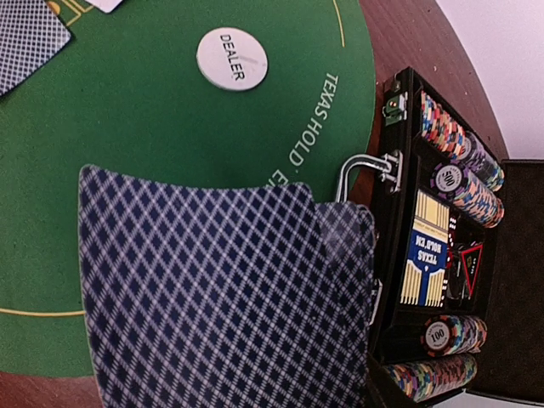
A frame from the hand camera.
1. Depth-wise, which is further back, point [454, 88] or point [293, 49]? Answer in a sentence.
Between point [293, 49] and point [454, 88], the one that lies farther from the camera is point [454, 88].
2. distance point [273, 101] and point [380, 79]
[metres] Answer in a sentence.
The straight-line distance between point [273, 101] and point [380, 79] is 0.124 metres.
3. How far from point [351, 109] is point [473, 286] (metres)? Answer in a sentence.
The Euclidean distance from point [473, 286] to point [351, 109] measures 0.228 metres.
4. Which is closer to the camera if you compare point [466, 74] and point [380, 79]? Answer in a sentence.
Of point [466, 74] and point [380, 79], the lower depth value goes to point [380, 79].
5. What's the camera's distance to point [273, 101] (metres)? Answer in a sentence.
Point [273, 101] lies at roughly 0.180 metres from the camera.
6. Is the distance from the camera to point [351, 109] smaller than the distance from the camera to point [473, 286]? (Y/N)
Y.
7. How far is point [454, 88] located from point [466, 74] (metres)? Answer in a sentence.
The Euclidean distance from point [454, 88] to point [466, 74] measures 0.077 metres.
